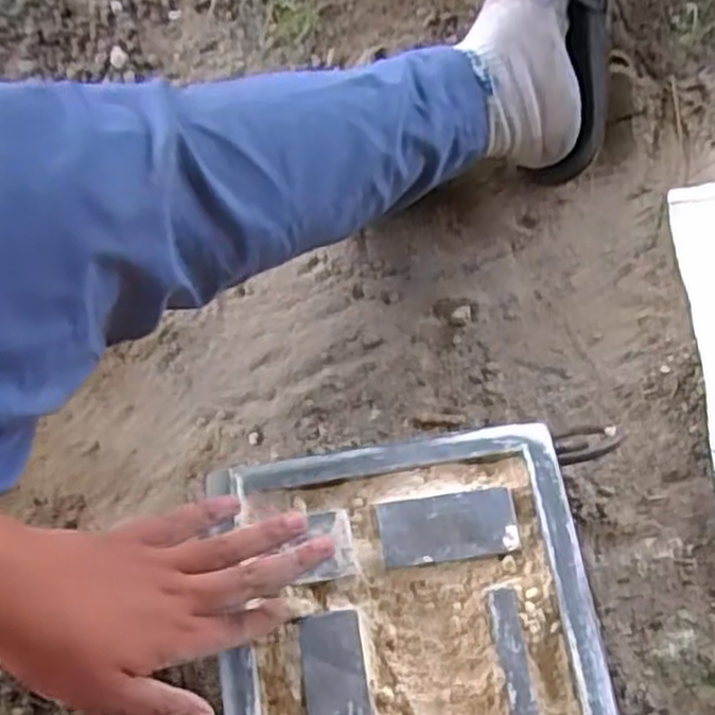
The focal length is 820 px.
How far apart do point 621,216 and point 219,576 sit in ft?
1.798

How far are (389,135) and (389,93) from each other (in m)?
0.032

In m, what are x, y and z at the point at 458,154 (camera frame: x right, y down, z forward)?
(0.090, -0.167, 0.750)

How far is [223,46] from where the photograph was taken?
94.4cm

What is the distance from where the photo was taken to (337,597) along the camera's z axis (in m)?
0.524

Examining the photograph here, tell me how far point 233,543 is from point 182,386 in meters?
0.302

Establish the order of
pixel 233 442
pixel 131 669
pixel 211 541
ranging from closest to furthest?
pixel 131 669 → pixel 211 541 → pixel 233 442

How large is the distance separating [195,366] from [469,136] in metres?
0.311

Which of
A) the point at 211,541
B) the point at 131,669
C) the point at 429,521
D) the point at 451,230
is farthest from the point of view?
the point at 451,230

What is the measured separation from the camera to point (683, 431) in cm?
69.6

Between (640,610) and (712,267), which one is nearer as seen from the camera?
(640,610)

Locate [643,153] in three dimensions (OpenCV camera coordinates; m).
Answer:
(0.284, -0.194, 0.839)

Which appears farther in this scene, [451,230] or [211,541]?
[451,230]

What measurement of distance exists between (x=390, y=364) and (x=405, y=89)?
0.722ft

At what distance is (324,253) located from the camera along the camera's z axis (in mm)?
804

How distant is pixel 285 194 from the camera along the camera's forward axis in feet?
2.046

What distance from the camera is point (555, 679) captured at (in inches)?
19.59

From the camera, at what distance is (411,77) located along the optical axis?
0.718 metres

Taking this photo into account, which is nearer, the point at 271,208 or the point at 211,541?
the point at 211,541

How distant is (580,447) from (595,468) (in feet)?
0.282

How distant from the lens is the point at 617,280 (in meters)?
0.789

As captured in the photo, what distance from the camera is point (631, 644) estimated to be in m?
0.609

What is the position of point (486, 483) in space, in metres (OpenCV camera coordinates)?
(0.091, 0.089, 0.567)
